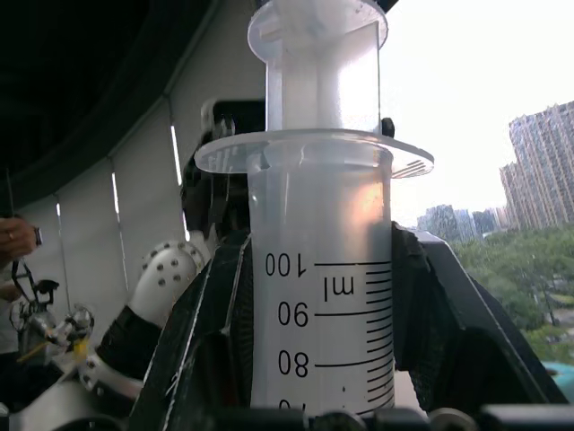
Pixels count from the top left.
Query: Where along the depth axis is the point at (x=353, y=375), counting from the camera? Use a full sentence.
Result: The point at (x=353, y=375) lies at roughly 0.080 m from the camera.
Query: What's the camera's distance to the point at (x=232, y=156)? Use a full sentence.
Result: The point at (x=232, y=156) has a depth from the camera of 0.089 m.
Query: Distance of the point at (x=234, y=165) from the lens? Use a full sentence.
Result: Along the camera's viewing axis, the point at (x=234, y=165) is 0.097 m out.
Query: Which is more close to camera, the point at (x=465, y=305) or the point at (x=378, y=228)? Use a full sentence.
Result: Of the point at (x=465, y=305) and the point at (x=378, y=228), nearest the camera position is the point at (x=465, y=305).
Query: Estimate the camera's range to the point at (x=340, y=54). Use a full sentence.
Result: The point at (x=340, y=54) lies at roughly 0.089 m from the camera.
